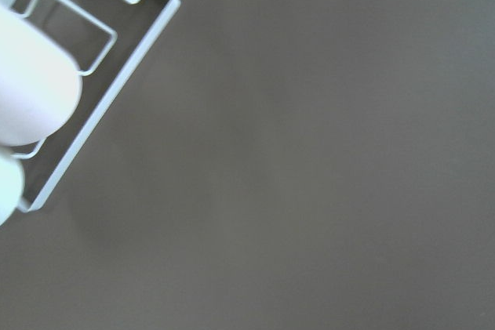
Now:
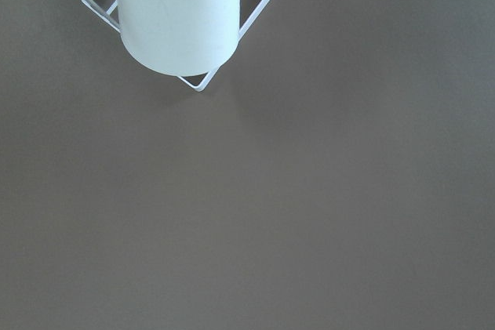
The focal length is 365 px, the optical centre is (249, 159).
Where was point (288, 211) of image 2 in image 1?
out of view
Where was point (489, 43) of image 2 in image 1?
[217, 225]
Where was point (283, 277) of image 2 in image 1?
out of view
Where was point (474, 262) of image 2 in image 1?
out of view
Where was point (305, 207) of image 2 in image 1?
out of view
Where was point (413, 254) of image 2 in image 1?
out of view
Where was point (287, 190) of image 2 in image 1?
out of view
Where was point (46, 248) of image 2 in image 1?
out of view
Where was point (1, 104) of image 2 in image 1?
out of view
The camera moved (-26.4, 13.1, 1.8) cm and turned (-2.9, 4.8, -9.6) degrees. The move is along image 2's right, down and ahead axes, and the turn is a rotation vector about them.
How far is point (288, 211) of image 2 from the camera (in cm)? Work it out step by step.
Same point in image 1: out of view, so can't triangulate
Estimated depth ≈ 31.3 cm
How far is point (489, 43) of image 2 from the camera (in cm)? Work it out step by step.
Same point in image 1: (217, 225)
Lens distortion: small
Corrected for the turn = (217, 225) rotated by (2.9, -4.8, 9.6) degrees = (177, 198)
Disparity in x = 177 - 489 = -312 px
Pixels from centre = 177 - 249 = -72 px
Depth = (focal length * move right - pixels from centre * move ahead) / disparity = (365 * (-26.4) - (-72) * 1.8) / (-312) = (-9636 - (-129.6)) / (-312) = -9506.4 / (-312) = 30.5 cm
